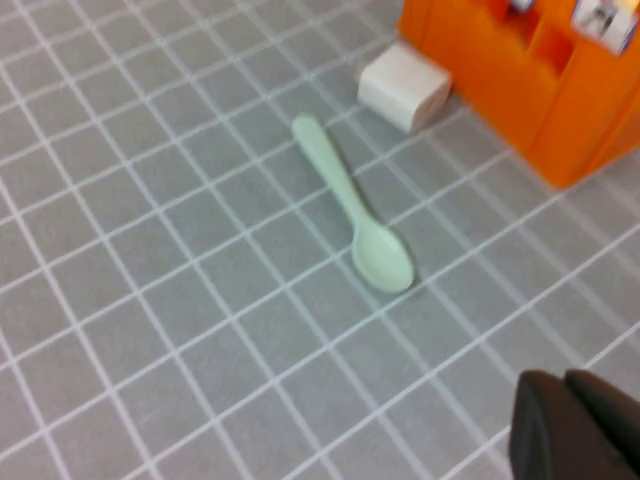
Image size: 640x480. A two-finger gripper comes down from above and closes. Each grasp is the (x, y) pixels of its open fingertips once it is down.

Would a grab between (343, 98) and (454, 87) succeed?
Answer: No

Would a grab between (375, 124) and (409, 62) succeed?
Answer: No

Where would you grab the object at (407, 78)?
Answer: [[355, 81], [420, 134]]

